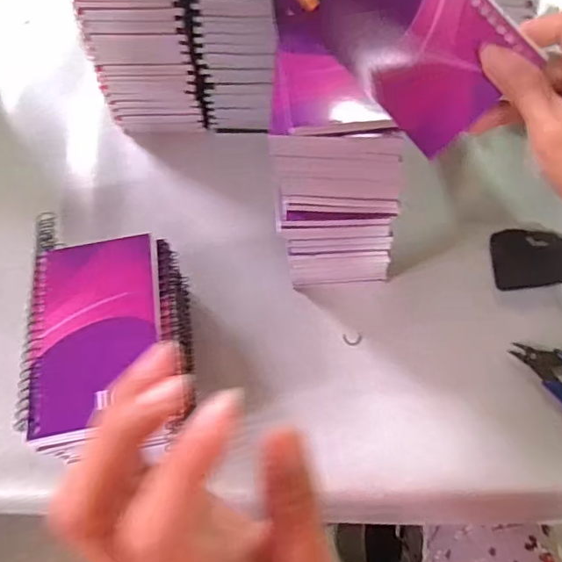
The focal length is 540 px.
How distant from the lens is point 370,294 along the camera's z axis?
0.480m

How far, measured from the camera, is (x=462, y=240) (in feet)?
1.644

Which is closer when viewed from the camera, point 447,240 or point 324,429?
point 324,429

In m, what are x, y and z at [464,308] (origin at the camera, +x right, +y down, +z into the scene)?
(0.160, 0.022, 0.472)

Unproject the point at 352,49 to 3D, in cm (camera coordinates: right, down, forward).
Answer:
(4.1, -13.3, 29.6)

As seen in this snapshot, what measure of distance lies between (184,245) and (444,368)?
0.244 m

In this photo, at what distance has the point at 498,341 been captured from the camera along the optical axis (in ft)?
1.486

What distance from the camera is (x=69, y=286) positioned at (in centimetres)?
39.2

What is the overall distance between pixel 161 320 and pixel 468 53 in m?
0.258

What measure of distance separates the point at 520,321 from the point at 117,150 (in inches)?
16.43

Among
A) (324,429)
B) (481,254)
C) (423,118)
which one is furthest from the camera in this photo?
(481,254)

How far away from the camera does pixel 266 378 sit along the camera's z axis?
1.475 ft

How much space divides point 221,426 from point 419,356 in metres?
0.315

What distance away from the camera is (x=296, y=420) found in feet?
1.424

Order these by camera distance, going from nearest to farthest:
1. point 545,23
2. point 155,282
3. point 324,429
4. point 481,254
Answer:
1. point 545,23
2. point 155,282
3. point 324,429
4. point 481,254

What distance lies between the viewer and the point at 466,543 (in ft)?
1.847

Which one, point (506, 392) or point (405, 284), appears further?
point (405, 284)

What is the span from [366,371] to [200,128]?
0.957 feet

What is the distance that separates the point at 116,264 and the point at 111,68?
194 millimetres

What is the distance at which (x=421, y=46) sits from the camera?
0.904ft

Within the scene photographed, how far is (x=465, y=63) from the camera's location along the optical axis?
0.888 feet

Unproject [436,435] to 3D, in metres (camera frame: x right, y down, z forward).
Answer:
(0.122, 0.118, 0.435)

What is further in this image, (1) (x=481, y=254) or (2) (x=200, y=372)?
(1) (x=481, y=254)
